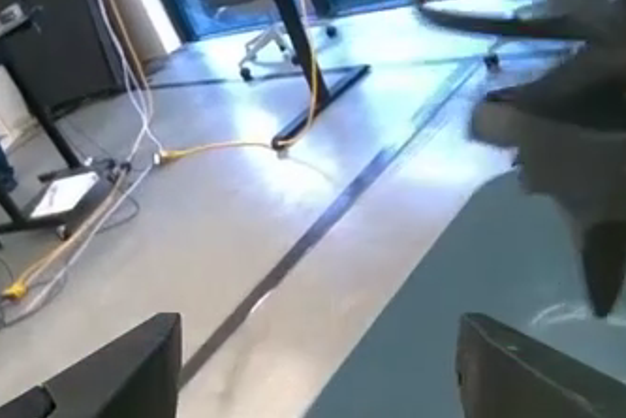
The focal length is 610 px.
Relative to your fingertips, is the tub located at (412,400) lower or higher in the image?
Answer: The tub located at (412,400) is lower in the image.
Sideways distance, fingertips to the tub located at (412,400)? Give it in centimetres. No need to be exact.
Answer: 8 centimetres to the right, approximately.
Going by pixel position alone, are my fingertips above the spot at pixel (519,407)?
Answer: Yes.
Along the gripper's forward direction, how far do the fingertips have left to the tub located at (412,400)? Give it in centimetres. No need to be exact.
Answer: Roughly 21 centimetres.
